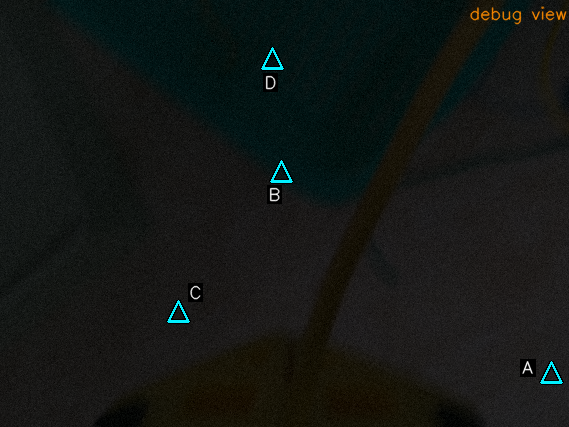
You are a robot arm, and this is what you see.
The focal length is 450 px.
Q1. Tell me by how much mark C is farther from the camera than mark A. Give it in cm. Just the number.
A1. 10.1

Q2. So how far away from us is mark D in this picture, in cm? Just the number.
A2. 34.2

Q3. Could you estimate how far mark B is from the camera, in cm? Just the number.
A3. 22.1

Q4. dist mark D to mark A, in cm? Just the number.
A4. 27.9

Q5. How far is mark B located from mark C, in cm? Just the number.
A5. 19.0

